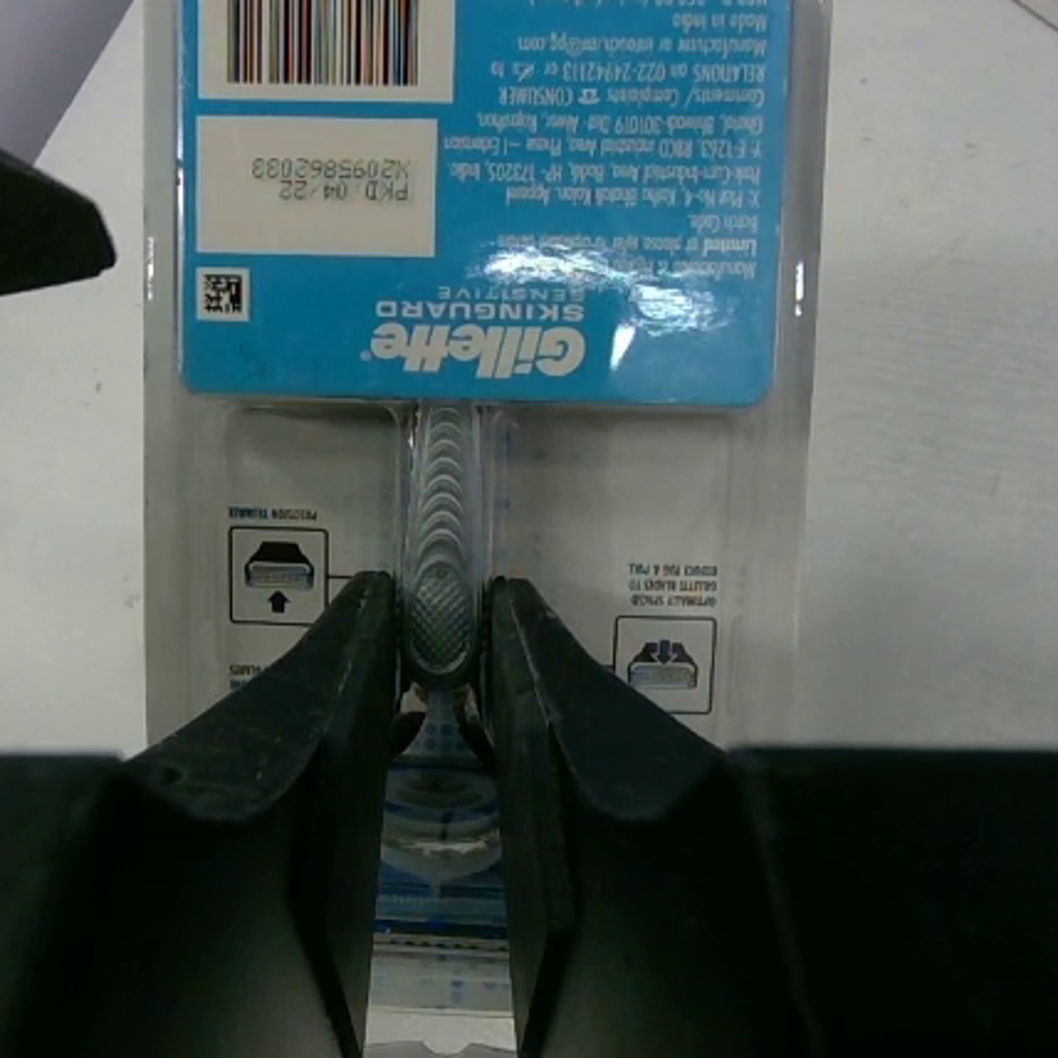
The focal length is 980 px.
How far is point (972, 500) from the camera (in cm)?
29.8
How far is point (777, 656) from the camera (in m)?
0.151
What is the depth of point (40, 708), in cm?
44.1
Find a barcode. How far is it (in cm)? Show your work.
Pixel: (320, 13)
Opposite edges: (228, 11), (418, 11)
Apparent span = 418 − 228 = 190 px
Real span ≈ 2.5 cm
Distance from the camera = focal length × real span ÷ apparent span = 980 × 2.5 ÷ 190 = 12.9 cm
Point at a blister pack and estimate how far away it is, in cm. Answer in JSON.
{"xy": [485, 137], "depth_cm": 12.6}
